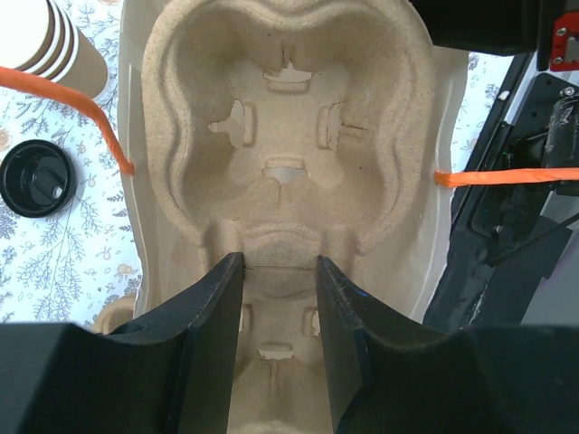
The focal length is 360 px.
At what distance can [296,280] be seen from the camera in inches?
5.95

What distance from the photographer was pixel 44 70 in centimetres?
31.0

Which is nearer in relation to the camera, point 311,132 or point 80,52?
point 311,132

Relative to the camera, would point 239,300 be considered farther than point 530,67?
No

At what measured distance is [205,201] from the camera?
0.149 metres

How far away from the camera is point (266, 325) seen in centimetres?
18.6

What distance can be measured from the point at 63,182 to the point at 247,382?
355mm

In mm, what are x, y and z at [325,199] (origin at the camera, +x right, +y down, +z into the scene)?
(19, -9, 154)

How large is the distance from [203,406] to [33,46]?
33.9 centimetres

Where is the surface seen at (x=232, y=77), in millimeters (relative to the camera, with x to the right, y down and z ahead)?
(-21, -60, 148)

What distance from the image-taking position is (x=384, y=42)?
0.118 meters

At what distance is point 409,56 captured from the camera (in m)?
0.114

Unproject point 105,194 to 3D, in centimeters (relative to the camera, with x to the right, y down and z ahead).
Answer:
(-21.1, -3.0, 42.0)

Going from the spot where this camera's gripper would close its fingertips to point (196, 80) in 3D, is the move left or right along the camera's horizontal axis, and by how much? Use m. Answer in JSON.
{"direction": "left", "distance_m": 0.031}

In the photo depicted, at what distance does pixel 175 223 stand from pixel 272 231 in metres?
0.039

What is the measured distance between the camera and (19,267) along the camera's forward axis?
42.4 cm

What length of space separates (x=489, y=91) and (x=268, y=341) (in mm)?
398

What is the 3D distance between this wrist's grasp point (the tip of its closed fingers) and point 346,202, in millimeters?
38

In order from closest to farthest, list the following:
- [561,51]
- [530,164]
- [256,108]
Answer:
[561,51] < [256,108] < [530,164]

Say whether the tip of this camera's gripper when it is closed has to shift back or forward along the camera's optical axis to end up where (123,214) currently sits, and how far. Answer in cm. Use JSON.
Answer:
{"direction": "forward", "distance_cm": 27.0}

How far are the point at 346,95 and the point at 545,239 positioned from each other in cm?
39.3

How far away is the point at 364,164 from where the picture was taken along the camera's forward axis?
14.3 centimetres

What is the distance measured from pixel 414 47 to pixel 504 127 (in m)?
0.374

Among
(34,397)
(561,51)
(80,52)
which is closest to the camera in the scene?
(34,397)

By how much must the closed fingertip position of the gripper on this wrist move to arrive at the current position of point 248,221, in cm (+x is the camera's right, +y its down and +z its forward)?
(-1.3, -1.8, 0.0)

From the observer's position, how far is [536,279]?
0.414m

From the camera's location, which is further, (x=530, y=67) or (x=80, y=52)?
(x=530, y=67)
